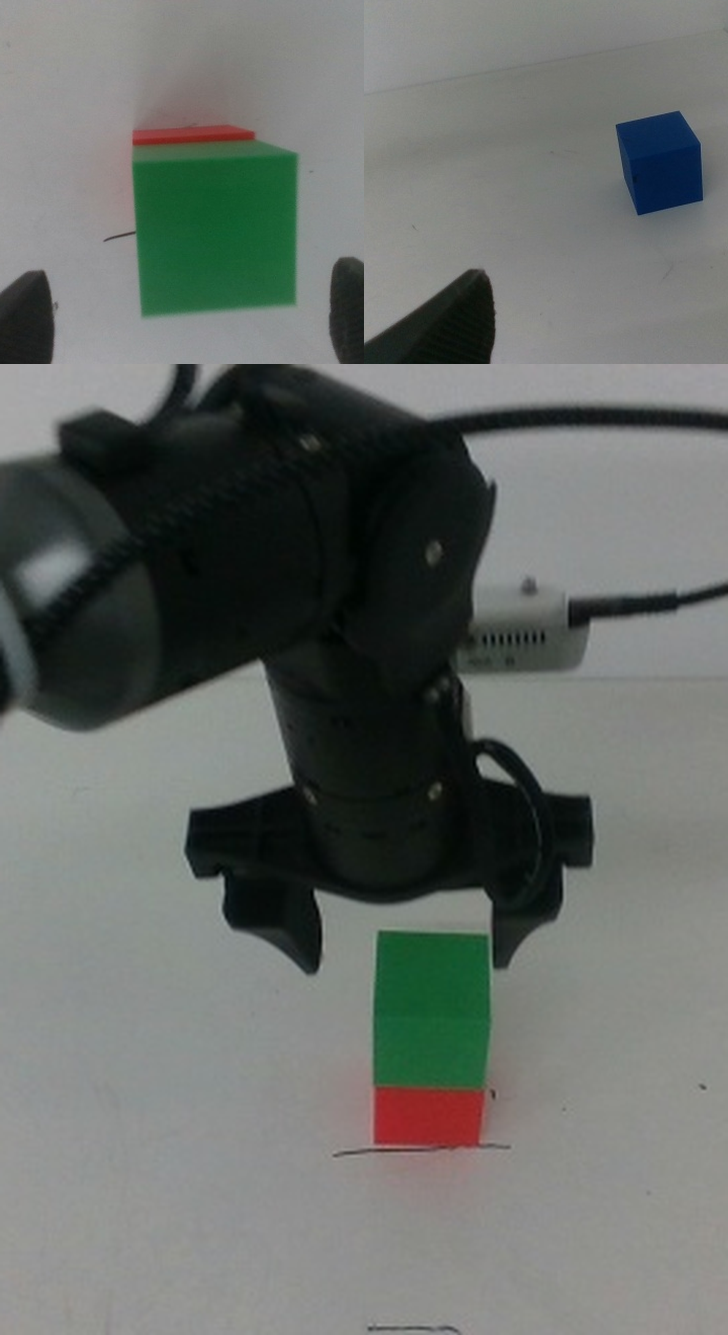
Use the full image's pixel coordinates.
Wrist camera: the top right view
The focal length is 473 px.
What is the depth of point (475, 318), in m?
0.104
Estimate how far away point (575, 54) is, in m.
0.624
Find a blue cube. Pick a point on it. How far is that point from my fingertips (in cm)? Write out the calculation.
Where the fingertips would meet: pixel (635, 305), depth ~ 11.9 cm
Blue cube: pixel (660, 162), depth ~ 32.4 cm
Forward = object depth - fingertip depth = 32.4 - 11.9 = 20.5 cm
Right of the fingertips ~ 3.0 cm
Down from the fingertips ~ -4.3 cm
Total distance = sqrt(forward**2 + right**2 + down**2) = sqrt(20.5**2 + 3.0**2 + (-4.3)**2) = 21.2 cm
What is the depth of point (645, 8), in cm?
60.0
